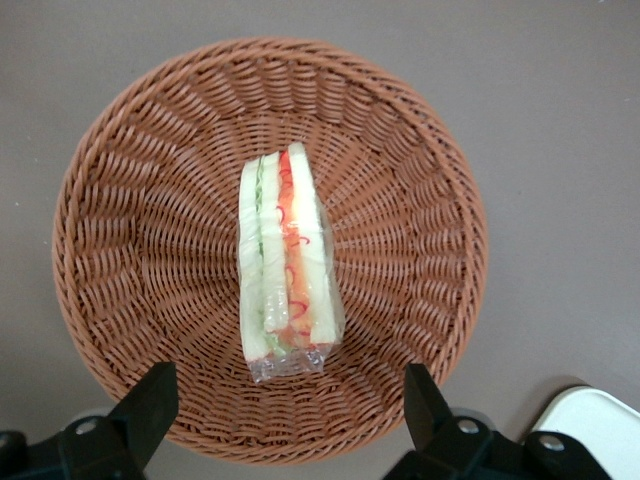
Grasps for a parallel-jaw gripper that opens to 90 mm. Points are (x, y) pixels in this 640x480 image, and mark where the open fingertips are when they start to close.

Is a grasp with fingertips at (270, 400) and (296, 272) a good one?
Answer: No

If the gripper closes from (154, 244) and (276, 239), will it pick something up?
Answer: No

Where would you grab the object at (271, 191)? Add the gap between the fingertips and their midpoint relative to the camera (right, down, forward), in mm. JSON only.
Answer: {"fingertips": [[221, 270], [349, 249]], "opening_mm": 80, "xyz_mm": [-23, 9, 237]}

